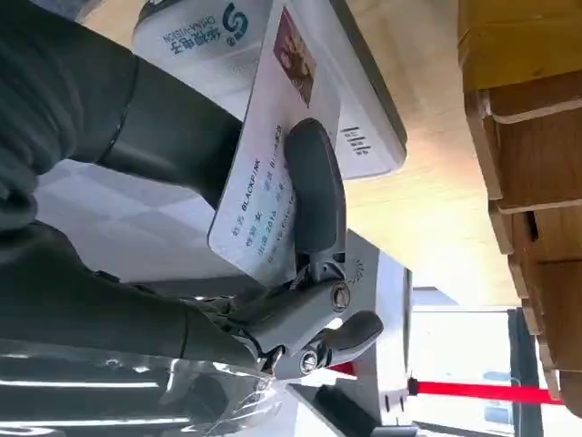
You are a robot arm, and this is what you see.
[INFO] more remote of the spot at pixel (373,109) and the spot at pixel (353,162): the spot at pixel (353,162)
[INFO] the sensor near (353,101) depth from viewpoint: 0.144 meters
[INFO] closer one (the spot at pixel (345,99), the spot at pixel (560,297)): the spot at pixel (345,99)
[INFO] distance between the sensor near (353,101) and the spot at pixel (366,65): 0.014 meters
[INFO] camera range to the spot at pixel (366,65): 0.144 meters
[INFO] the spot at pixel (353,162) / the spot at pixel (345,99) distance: 0.039 meters
